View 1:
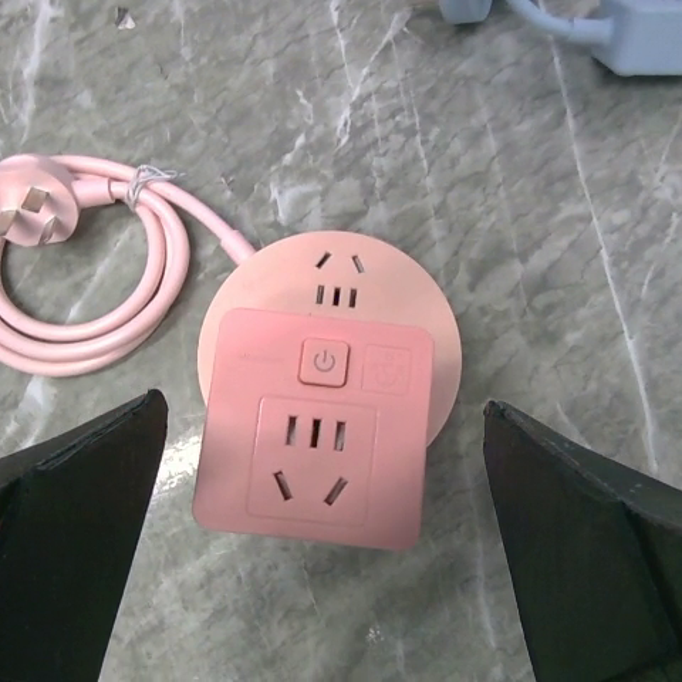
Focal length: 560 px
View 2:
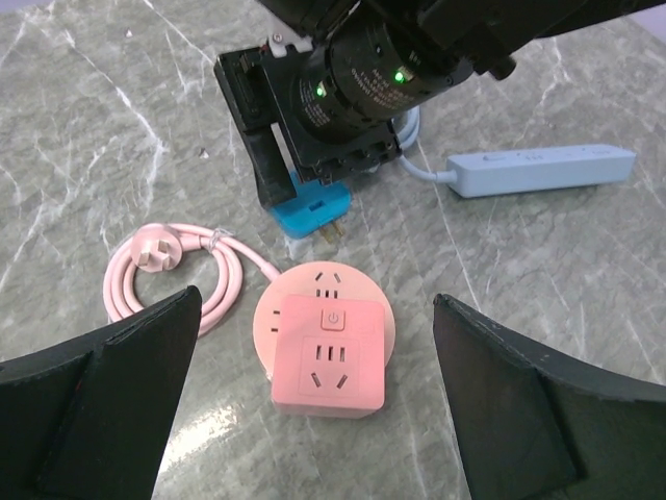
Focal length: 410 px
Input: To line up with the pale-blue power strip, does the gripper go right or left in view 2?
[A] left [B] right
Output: B
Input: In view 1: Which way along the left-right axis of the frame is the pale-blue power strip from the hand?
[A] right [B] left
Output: A
